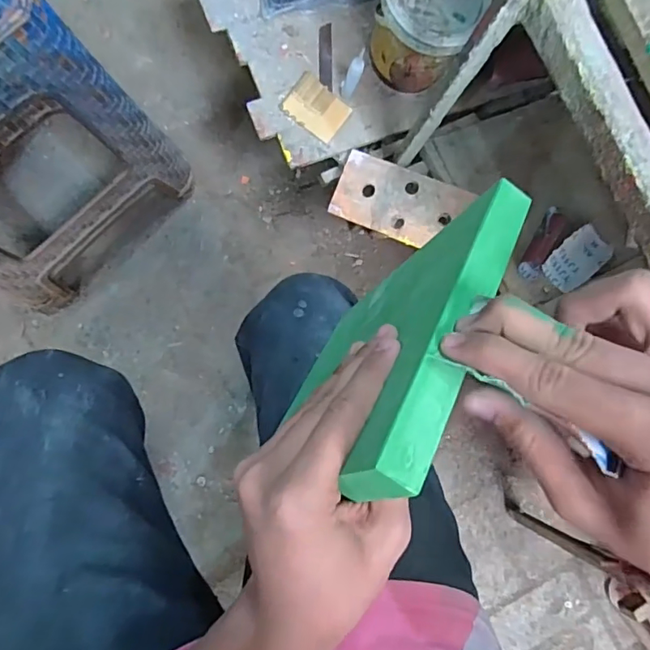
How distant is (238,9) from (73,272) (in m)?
0.524

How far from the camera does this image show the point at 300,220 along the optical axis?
3.200 feet

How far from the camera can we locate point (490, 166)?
691 mm

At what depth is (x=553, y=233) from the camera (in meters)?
0.672

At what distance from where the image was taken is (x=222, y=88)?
38.57 inches

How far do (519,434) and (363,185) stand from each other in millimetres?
536

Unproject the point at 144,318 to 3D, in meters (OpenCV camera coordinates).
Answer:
(-0.327, -0.013, 0.921)

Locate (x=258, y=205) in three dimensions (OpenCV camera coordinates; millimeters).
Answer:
(-127, -227, 963)

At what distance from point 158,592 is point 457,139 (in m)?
0.621

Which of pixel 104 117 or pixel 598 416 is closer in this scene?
pixel 598 416

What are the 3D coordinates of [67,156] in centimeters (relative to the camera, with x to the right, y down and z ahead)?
(-47.4, -31.0, 93.4)

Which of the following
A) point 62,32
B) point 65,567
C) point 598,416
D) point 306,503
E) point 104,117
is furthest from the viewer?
point 104,117

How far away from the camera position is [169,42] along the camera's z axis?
0.982m

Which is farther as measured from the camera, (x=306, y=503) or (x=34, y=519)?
(x=34, y=519)

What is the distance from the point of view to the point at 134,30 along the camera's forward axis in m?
0.970

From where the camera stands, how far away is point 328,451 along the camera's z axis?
0.205m

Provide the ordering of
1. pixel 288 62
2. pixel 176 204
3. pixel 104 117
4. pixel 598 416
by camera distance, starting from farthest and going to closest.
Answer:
pixel 176 204 > pixel 288 62 > pixel 104 117 > pixel 598 416

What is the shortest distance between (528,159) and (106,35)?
31.69 inches

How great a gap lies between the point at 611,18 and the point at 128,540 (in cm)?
53.9

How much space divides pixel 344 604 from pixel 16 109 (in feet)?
1.761

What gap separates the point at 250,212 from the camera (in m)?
0.957

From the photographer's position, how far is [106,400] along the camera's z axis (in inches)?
17.06

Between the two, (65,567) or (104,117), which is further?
(104,117)
